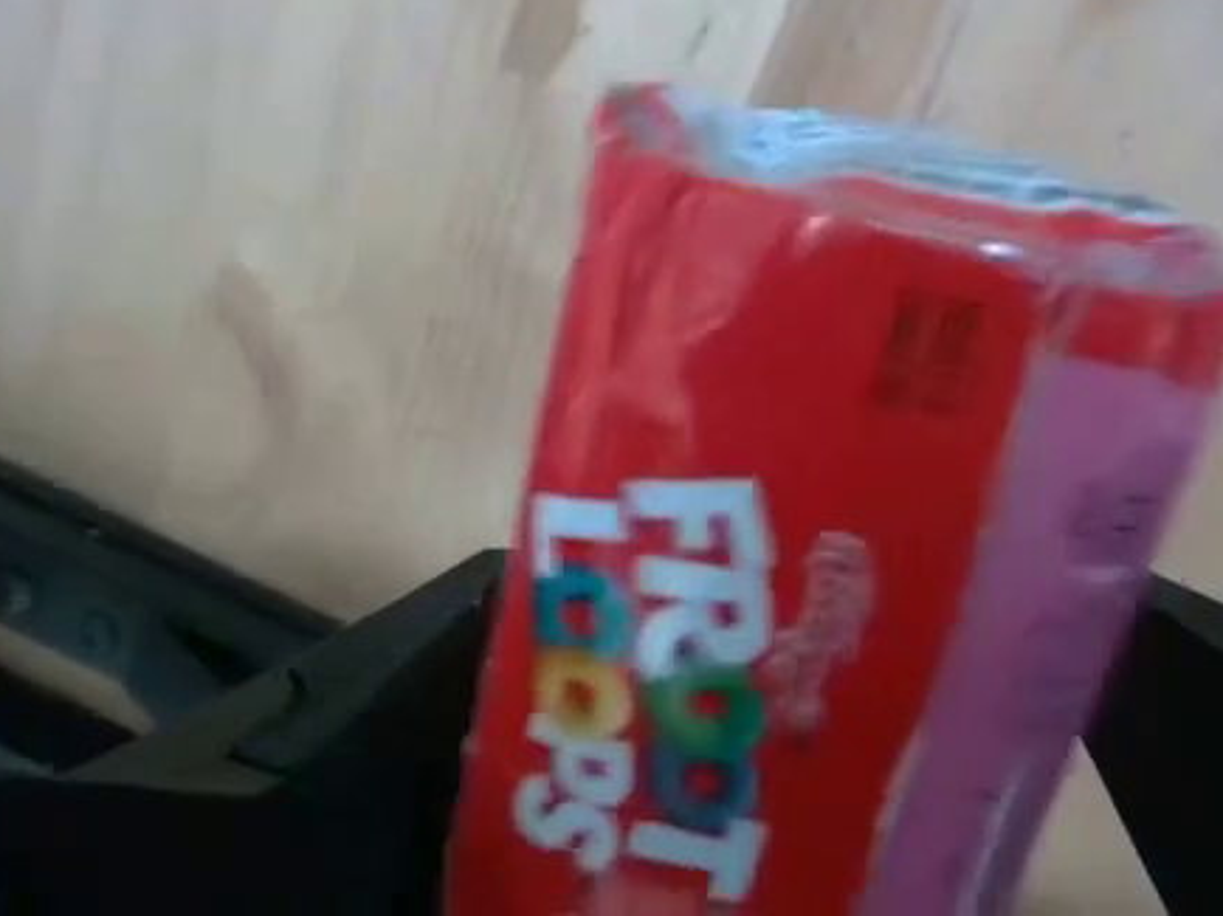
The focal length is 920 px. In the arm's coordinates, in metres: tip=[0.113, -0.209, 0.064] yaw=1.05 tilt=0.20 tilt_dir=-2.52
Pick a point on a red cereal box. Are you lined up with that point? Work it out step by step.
Red cereal box: pixel (841, 511)
Going straight down, the gripper lands at: (776, 577)
Error right in the picture ≈ 0.008 m
Error up in the picture ≈ 0.024 m
Picture right, in the arm's axes = (cos(yaw), sin(yaw)) = (cos(1.05), sin(1.05)) = (0.498, 0.867)
Picture up, in the arm's axes = (-sin(yaw), cos(yaw)) = (-0.867, 0.498)
Move = error right × picture right + error up × picture up = 0.008 × (0.498, 0.867) + 0.024 × (-0.867, 0.498) = (-0.017, 0.019) m
Goal = tip + move = (0.113, -0.209) + (-0.017, 0.019) = (0.096, -0.190) m
Distance to move = √((-0.017)² + 0.019²) = 0.025 m
Lined up (within 0.02 m)? 0.025 ≥ 0.02, so no
